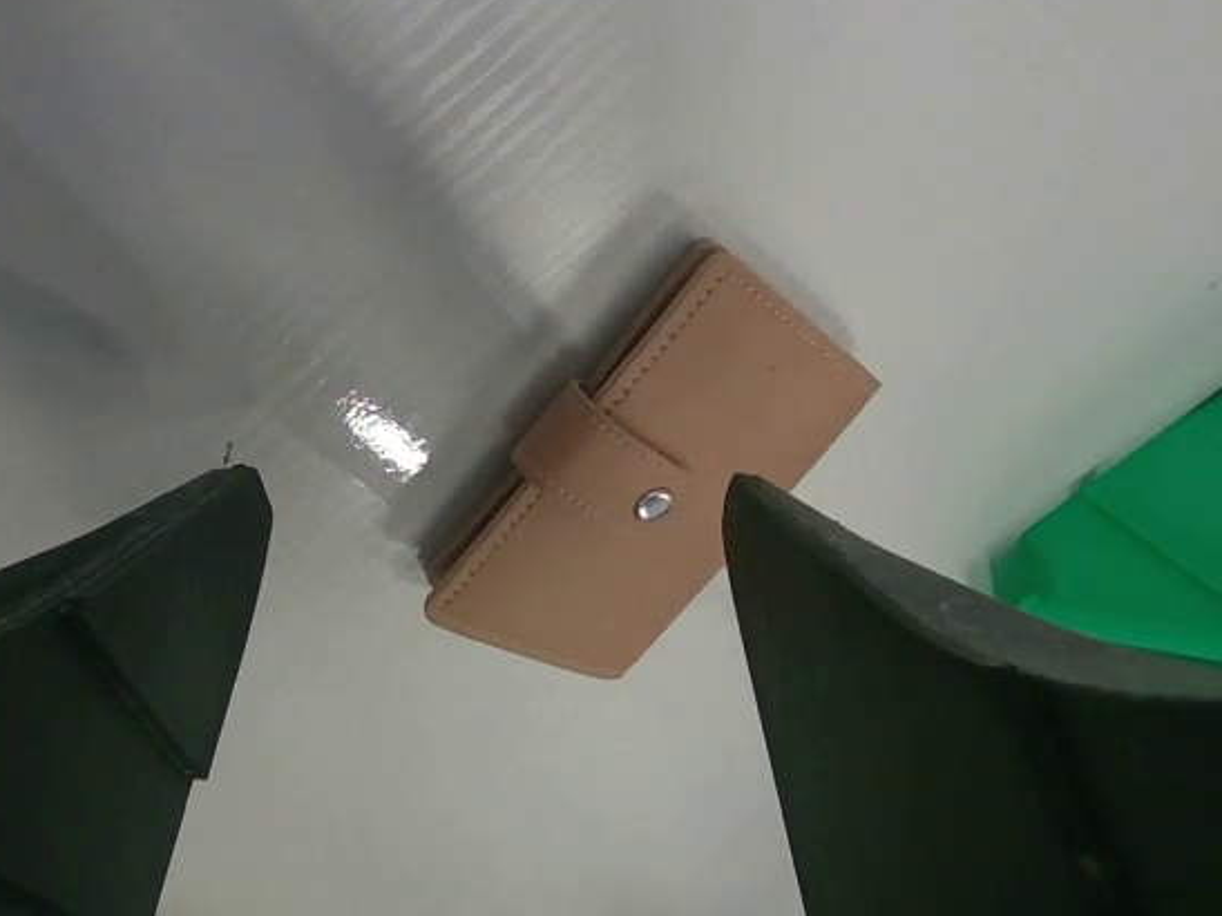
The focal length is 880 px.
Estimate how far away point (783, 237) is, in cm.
20.7
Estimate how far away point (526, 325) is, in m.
0.19
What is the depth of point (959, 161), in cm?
21.9
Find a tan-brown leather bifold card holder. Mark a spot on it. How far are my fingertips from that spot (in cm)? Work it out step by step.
Where the fingertips would meet: at (476, 481), depth ≈ 15.0 cm
Tan-brown leather bifold card holder: at (722, 385), depth ≈ 19.5 cm
Ahead = object depth − fingertip depth = 19.5 − 15.0 = 4.5 cm
Right of the fingertips ≈ 5.4 cm
Down from the fingertips ≈ -1.6 cm
Distance = √(ahead² + right² + down²) = √(4.5² + 5.4² + (-1.6)²) = 7.2 cm
